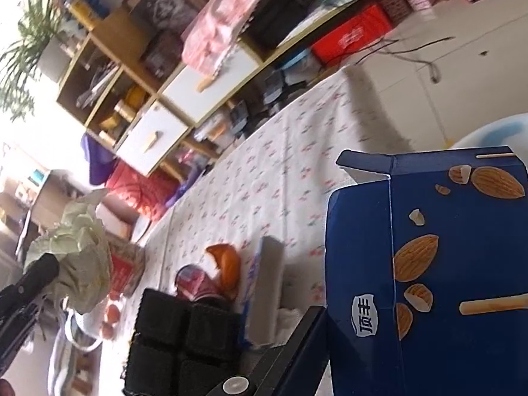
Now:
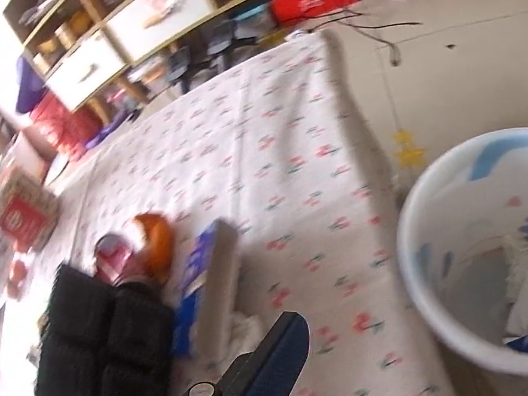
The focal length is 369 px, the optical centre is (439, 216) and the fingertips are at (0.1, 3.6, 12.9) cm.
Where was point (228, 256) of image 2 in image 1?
[276, 266]
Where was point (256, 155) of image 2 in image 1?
[298, 185]
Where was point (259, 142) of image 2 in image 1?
[300, 173]
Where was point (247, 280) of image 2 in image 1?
[295, 283]
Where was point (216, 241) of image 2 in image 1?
[262, 254]
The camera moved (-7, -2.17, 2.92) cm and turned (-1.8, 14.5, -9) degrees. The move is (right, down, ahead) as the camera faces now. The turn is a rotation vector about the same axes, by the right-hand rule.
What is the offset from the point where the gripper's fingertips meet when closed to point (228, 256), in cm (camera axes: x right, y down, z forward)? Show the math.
Same point in image 1: (276, 266)
Lens distortion: too large to triangulate
Estimated depth ≈ 21.3 cm
Right of the camera ≈ -13.8 cm
Down from the camera ≈ 2.6 cm
Offset = (right, down, depth) - fingertips = (-13.8, 2.6, 21.3) - (0.1, 3.6, 12.9) = (-13.9, -1.0, 8.4) cm
Between the fingers? no
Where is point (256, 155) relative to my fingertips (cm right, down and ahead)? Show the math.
Same point in image 1: (298, 185)
Lens distortion: too large to triangulate
Estimated depth ≈ 30.2 cm
Right of the camera ≈ -16.6 cm
Down from the camera ≈ -5.5 cm
Offset = (right, down, depth) - fingertips = (-16.6, -5.5, 30.2) - (0.1, 3.6, 12.9) = (-16.7, -9.1, 17.3) cm
Between the fingers? no
